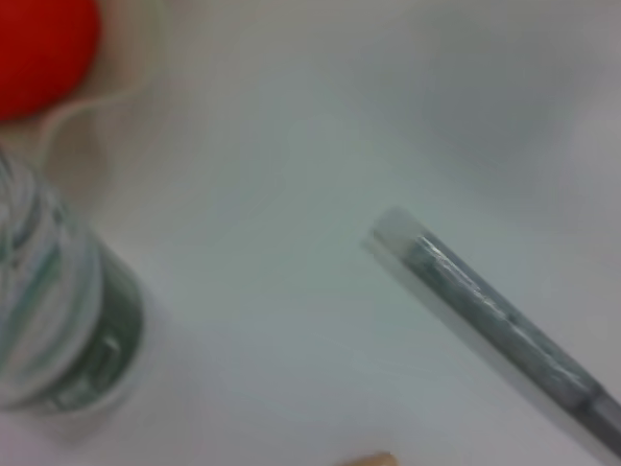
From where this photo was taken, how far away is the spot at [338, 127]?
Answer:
Roughly 273 mm.
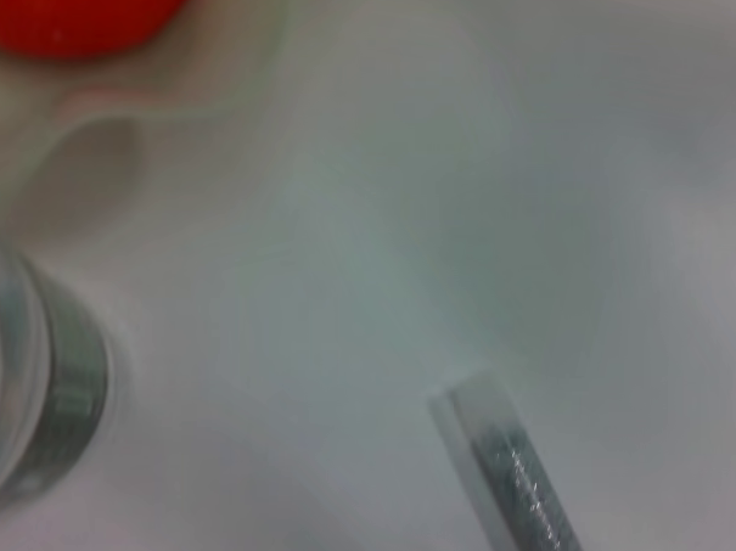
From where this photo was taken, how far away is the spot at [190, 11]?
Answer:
Roughly 219 mm.
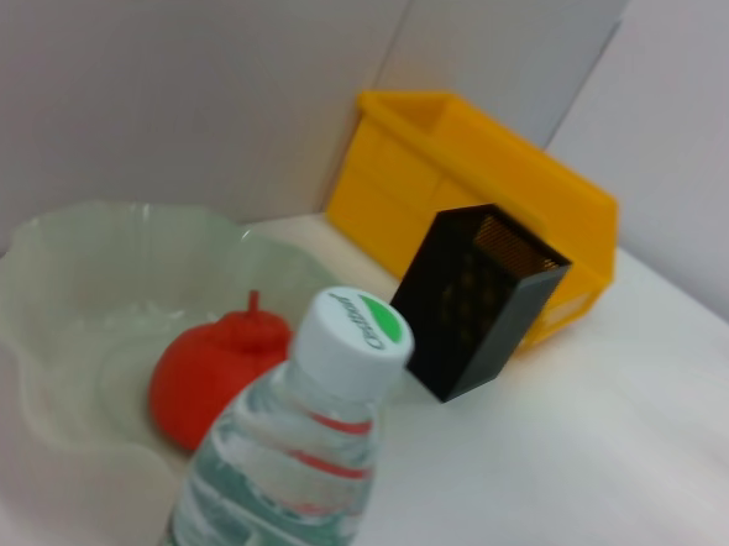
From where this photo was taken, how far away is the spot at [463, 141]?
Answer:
Roughly 687 mm.
